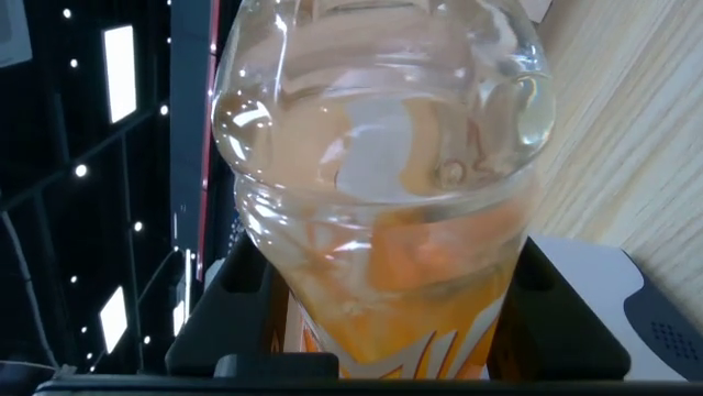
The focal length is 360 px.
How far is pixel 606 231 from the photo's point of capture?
7.71 inches

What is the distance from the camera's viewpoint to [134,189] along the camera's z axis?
10.477ft

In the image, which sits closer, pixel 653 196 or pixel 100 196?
pixel 653 196

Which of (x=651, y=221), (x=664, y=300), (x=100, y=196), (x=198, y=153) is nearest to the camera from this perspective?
(x=664, y=300)

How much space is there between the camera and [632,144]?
0.633ft

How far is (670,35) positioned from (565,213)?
0.353ft

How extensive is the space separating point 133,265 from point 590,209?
13.160 ft

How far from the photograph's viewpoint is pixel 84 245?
2895 mm

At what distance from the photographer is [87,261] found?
2945mm

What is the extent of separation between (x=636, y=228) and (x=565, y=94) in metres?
0.120

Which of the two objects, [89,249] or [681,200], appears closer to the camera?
[681,200]

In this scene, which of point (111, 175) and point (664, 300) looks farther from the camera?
point (111, 175)

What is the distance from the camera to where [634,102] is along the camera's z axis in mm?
198

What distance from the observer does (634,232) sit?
0.591 ft

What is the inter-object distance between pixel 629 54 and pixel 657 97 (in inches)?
1.56

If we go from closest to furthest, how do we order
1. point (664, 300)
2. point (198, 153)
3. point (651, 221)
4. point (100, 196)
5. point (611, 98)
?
point (664, 300) → point (651, 221) → point (611, 98) → point (198, 153) → point (100, 196)

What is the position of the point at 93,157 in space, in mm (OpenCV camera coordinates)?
(-1935, -302, 2721)

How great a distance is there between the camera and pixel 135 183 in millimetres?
3190

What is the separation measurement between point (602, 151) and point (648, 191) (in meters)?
0.043

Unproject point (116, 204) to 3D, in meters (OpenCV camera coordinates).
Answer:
(-1.970, 0.053, 3.047)

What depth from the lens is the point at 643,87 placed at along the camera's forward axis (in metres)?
0.195

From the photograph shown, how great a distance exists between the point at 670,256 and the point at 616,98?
9.9cm

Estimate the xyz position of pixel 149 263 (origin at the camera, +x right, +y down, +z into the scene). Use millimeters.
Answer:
(-2059, 676, 3712)
